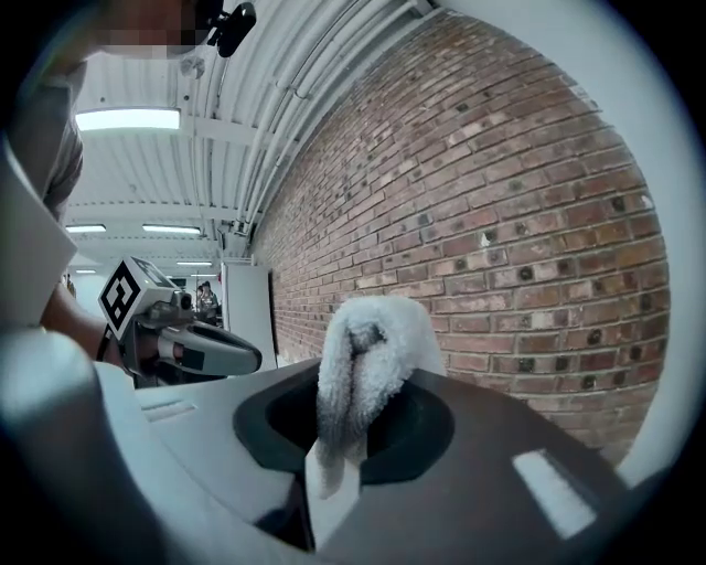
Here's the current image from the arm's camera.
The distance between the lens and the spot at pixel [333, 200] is 964 millimetres.
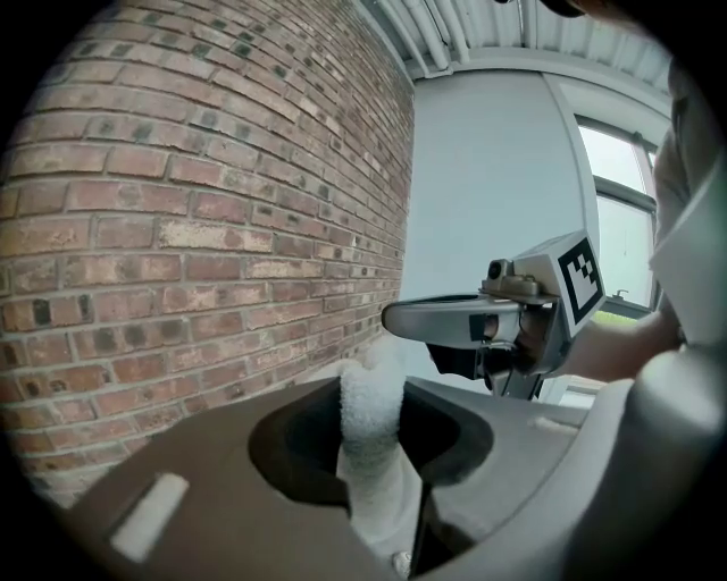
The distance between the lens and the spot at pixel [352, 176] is 554 millimetres.
